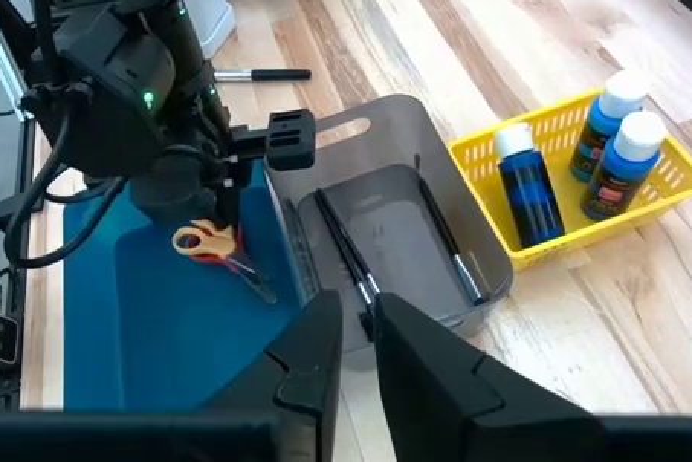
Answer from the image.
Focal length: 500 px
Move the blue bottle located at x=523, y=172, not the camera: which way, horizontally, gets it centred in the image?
Left.
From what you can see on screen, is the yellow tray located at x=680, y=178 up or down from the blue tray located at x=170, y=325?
Up.
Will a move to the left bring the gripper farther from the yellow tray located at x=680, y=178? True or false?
True.
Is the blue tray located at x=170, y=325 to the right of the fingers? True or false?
False.
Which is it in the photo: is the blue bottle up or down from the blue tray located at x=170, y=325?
Up.
